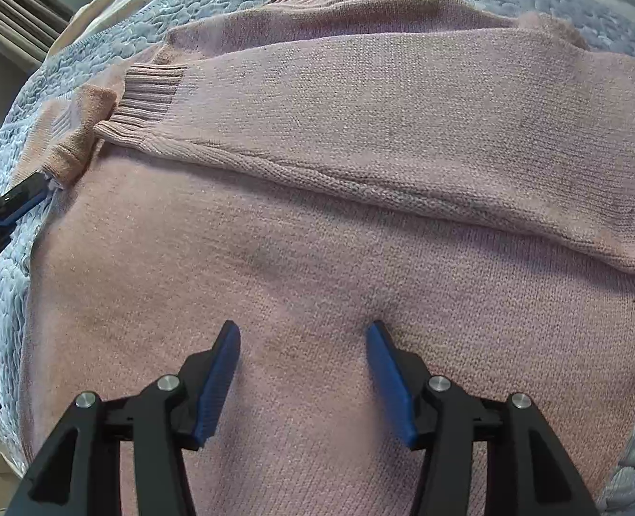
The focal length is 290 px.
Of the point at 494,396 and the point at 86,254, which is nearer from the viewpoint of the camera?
the point at 494,396

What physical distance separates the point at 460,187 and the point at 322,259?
0.069 m

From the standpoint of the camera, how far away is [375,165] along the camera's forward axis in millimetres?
130

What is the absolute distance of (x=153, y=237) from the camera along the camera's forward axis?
15.9 centimetres

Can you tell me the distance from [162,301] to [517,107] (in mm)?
214

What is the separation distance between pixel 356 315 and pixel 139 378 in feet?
0.419

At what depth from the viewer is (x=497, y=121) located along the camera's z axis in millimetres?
110

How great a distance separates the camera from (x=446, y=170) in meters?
0.118

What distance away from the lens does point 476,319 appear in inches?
4.08

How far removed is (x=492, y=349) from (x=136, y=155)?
0.840ft

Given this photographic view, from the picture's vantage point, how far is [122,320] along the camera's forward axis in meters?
0.148

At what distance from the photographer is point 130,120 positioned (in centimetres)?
19.3

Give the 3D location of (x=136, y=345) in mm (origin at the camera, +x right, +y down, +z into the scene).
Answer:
(-105, 52, 141)

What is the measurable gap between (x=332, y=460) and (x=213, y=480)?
0.067m

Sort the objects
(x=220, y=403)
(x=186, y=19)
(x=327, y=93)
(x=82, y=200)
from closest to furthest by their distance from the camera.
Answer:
(x=220, y=403) → (x=327, y=93) → (x=82, y=200) → (x=186, y=19)

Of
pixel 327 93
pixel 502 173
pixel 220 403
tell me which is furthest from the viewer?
pixel 327 93

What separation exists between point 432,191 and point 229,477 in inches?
6.48

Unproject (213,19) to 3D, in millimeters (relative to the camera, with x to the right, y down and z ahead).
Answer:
(-93, -221, 190)

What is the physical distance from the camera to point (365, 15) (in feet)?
0.496

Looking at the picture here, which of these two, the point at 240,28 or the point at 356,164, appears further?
the point at 240,28

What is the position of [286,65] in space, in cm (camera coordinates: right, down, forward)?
(-2.0, -13.1, 16.7)

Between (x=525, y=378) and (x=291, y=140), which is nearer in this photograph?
(x=525, y=378)

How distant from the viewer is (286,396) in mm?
117
